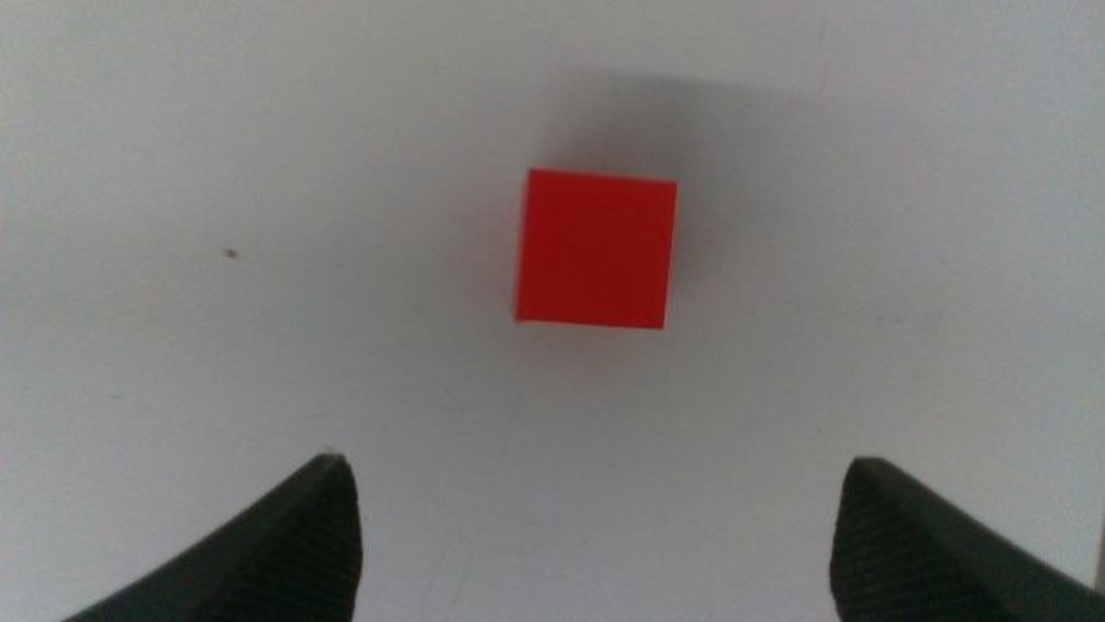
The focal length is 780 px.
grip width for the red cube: 49 mm.
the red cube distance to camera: 251 mm.
